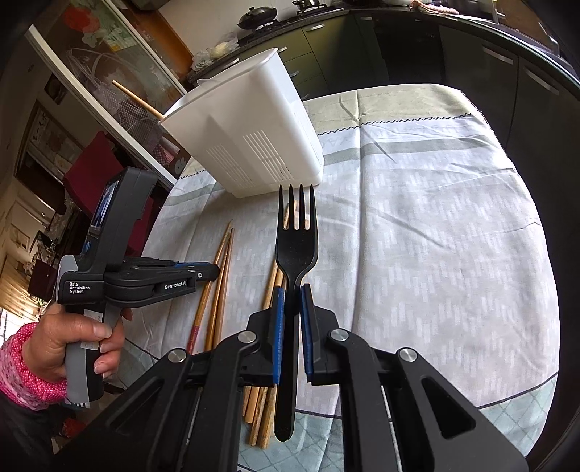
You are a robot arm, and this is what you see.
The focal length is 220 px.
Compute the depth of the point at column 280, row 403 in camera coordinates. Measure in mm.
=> Roughly 79 millimeters
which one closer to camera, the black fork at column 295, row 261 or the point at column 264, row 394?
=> The black fork at column 295, row 261
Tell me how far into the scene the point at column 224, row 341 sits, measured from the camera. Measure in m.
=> Roughly 0.076 meters
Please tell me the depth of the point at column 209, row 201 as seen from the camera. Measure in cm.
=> Roughly 34.4 centimeters
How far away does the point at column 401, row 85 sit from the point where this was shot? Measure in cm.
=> Roughly 29.8 centimeters
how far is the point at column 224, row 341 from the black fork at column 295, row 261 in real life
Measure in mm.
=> Roughly 66 millimeters
